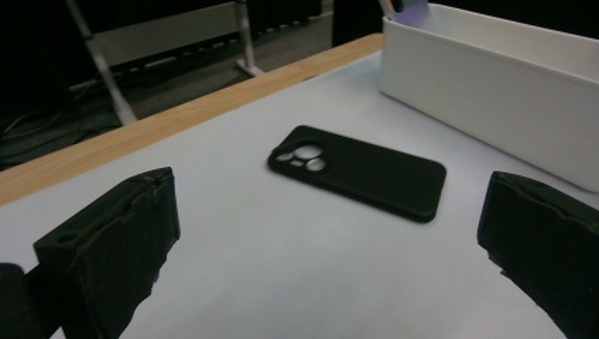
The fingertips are 0.128 m off the table.
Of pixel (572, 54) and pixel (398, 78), pixel (572, 54) is higher.
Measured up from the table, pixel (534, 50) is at 0.075 m.
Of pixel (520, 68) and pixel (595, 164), pixel (595, 164) is lower.
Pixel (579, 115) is 0.067 m above the table.
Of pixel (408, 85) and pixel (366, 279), pixel (408, 85) is higher.
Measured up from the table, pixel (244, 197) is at 0.000 m.
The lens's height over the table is 0.211 m.
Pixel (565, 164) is 0.020 m above the table.
